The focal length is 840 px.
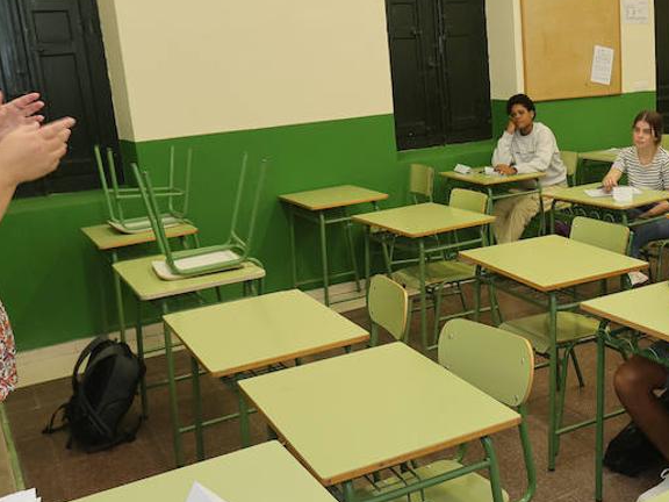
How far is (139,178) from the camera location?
3.45 metres

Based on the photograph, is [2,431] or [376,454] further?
[2,431]

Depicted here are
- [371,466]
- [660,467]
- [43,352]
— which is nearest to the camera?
[371,466]

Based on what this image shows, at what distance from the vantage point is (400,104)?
5929 mm

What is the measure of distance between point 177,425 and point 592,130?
4199 mm

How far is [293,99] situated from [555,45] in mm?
2051

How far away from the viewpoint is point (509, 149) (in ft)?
18.5

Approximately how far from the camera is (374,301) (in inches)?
117

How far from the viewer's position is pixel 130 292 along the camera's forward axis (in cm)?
497

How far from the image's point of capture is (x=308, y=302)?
3008 mm

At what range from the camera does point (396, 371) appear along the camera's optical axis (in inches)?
88.9

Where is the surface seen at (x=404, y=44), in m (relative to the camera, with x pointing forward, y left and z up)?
(5.88, -0.50, 1.43)

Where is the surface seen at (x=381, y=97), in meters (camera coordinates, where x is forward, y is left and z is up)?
(5.53, -0.32, 1.00)

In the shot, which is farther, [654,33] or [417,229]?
[654,33]

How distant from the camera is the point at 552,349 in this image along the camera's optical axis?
121 inches

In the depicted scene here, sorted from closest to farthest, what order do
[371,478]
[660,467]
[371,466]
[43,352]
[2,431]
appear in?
[371,466] → [371,478] → [660,467] → [2,431] → [43,352]

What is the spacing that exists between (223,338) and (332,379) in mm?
583

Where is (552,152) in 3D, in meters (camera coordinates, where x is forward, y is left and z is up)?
(5.47, -1.45, 0.65)

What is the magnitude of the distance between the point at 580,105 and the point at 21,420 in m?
4.29

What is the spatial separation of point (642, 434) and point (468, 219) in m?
1.64

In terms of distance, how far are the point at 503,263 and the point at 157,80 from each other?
96.6 inches

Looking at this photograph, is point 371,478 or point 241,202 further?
point 241,202

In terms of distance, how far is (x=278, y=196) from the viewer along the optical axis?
209 inches
